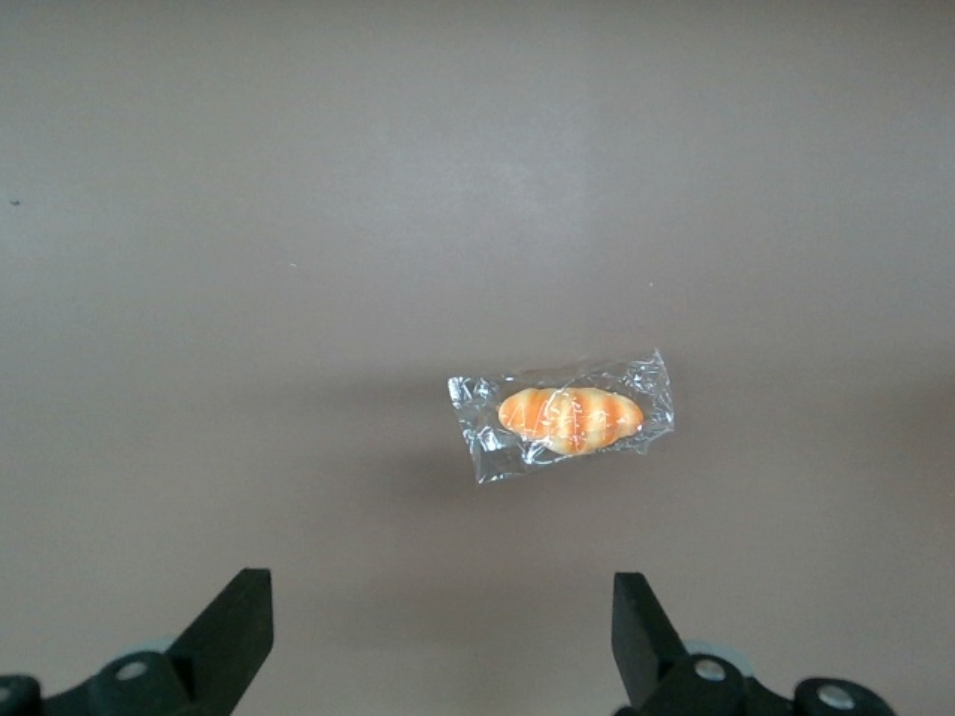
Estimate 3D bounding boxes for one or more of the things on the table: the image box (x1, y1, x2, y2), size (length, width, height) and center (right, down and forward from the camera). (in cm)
1. plastic wrapped bread roll: [448, 351, 674, 483]; [20.6, 10.2, 3.7]; [8.3, 5.8, 54.4] cm

